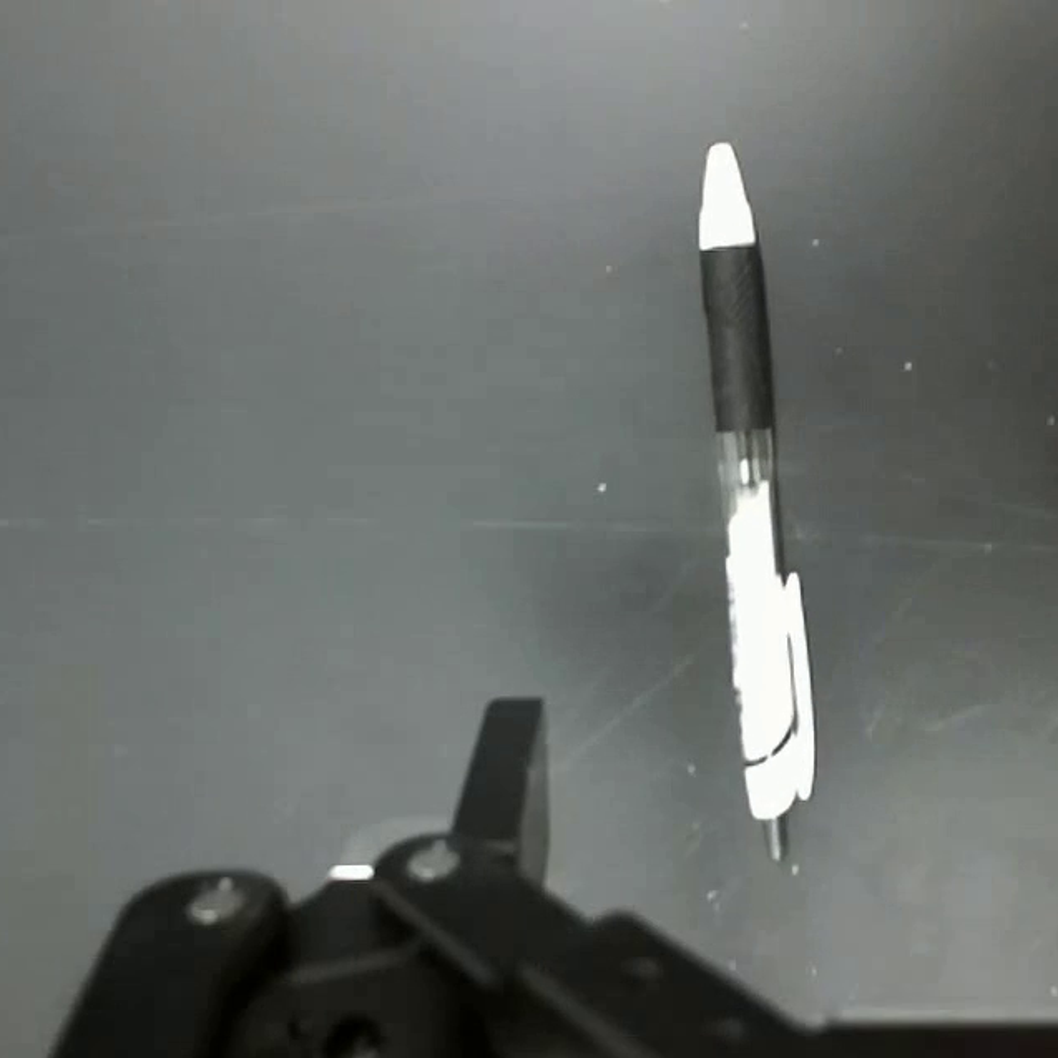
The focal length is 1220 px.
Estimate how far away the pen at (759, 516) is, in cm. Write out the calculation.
Physical size ≈ 14.2 cm
Edges: (731, 147), (785, 854)
Apparent size = √((785 − 731)² + (854 − 147)²) = 709 px
Depth = focal length × physical size / apparent size = 1220 × 14.2 / 709 = 24.4 cm
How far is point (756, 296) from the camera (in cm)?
23.8
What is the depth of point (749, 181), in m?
0.24
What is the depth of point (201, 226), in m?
0.26
